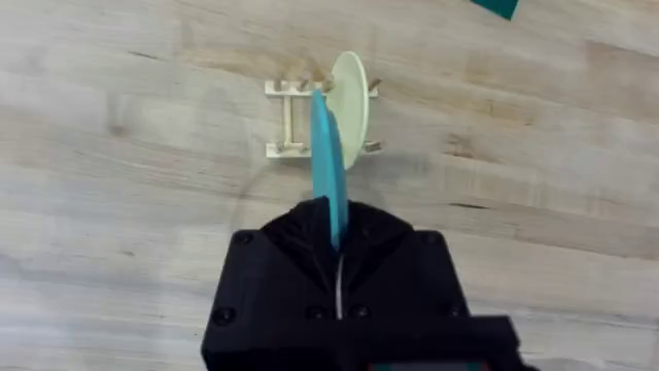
Q1. From where this photo was taken, how far away is the point at <199, 51>? [cm] Reply in plain English.
A1. The point at <199, 51> sits about 41 cm away.

Q2. From where this photo was taken, how far away is the point at <495, 197>? [cm] Reply in plain English.
A2. The point at <495, 197> sits about 47 cm away.

Q3. From where this photo was taken, how far away is the point at <642, 327>? [cm] Reply in plain English.
A3. The point at <642, 327> sits about 50 cm away.

Q4. From where this photo was taken, how far away is the point at <438, 160>? [cm] Reply in plain English.
A4. The point at <438, 160> sits about 45 cm away.

Q5. From where this photo was taken, how far away is the point at <614, 321>? [cm] Reply in plain English.
A5. The point at <614, 321> sits about 50 cm away.

Q6. From where this photo was taken, how far away is the point at <91, 272>? [cm] Reply in plain English.
A6. The point at <91, 272> sits about 39 cm away.

Q7. The point at <132, 59> is less than 53 cm from camera, true?
A7. Yes

